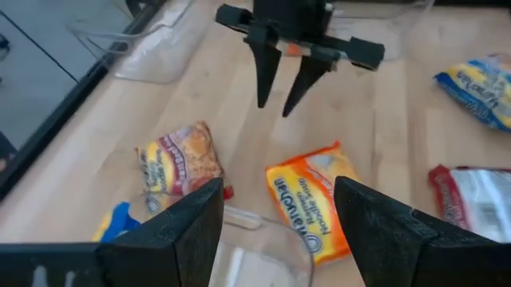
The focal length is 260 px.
**Camera view: the blue-and-yellow Maruchan packet at column 474, row 80 left or right of the gripper? Tell me briefly.**
Right, no doubt.

**Camera view: the orange Chicken packet at column 300, row 178 left or right of the gripper? Tell me briefly.**
Right, no doubt.

**The blue-and-yellow Maruchan packet at column 474, row 80 — how far ahead of the fingertips along the approach axis? Tell me briefly.**
27.5 centimeters ahead.

**find the forward offset of the orange Chicken packet at column 300, row 178 from the fingertips along the gripper's axis
Tell me briefly.**
Something like 17.6 centimeters.

**vertical offset of the blue-and-yellow Maruchan packet at column 474, row 80 from the tool axis in the gripper's frame? Answer in a sentence.**
Offset is 1.9 centimeters up.

